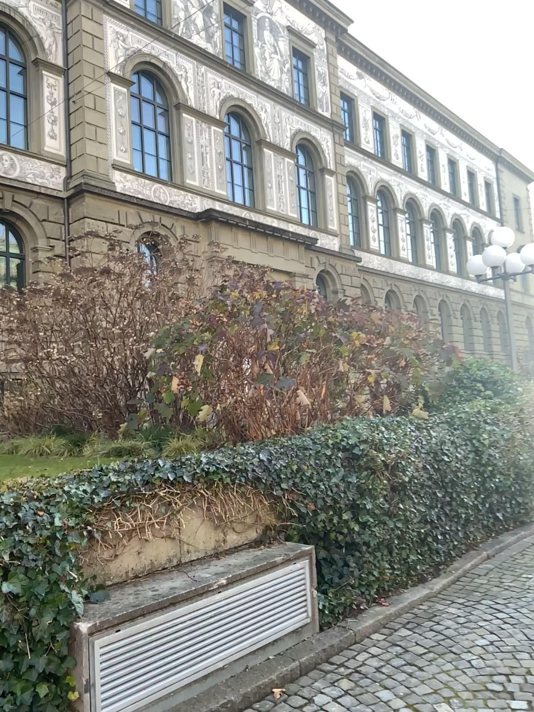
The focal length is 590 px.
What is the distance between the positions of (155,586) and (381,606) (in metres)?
1.94

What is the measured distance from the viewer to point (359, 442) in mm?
4836

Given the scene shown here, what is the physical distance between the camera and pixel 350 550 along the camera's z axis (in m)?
4.47

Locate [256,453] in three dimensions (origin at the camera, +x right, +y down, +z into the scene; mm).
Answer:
(-70, 739, 4168)

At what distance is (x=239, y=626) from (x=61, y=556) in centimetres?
121

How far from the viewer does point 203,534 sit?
373cm

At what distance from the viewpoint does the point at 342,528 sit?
4.39m

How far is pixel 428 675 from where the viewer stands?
10.8 ft

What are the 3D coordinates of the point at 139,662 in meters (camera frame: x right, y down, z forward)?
(-0.61, 1.51, 2.85)

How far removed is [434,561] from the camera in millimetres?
4930

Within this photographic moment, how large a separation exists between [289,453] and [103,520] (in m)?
1.57

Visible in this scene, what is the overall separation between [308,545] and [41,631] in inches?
81.7

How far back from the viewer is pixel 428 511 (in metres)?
4.96

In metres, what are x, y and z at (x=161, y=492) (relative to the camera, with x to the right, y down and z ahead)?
(-0.61, 0.85, 3.48)

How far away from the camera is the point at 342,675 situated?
332cm

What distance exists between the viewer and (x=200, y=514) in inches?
146
